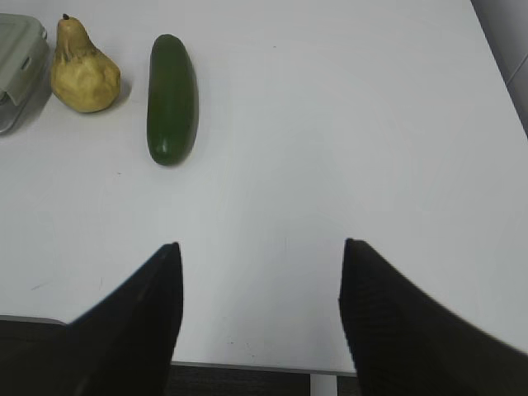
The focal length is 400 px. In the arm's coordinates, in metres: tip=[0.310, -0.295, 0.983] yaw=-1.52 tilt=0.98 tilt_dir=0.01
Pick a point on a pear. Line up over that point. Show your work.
Pear: at (83, 69)
Spot straight below the gripper: (240, 369)
Error right in the picture ≈ -0.157 m
Error up in the picture ≈ 0.260 m
Picture right, in the arm's axes = (cos(yaw), sin(yaw)) = (cos(-1.52), sin(-1.52)) = (0.051, -0.999)
Picture up, in the arm's axes = (-sin(yaw), cos(yaw)) = (0.999, 0.051)
Move = error right * picture right + error up * picture up = -0.157 * (0.051, -0.999) + 0.260 * (0.999, 0.051) = (0.252, 0.170) m
Goal = tip + move = (0.310, -0.295) + (0.252, 0.170) = (0.562, -0.125) m
Distance to move = sqrt(0.252^2 + 0.170^2) = 0.304 m
Lined up before the move (within 0.02 m)? 0.304 >= 0.02, so no
